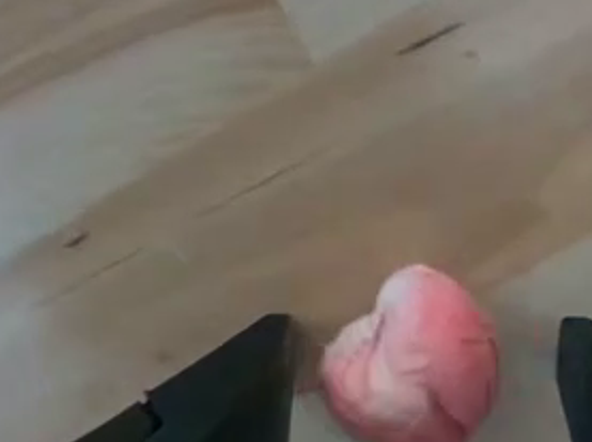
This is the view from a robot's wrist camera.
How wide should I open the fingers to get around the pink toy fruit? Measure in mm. 26
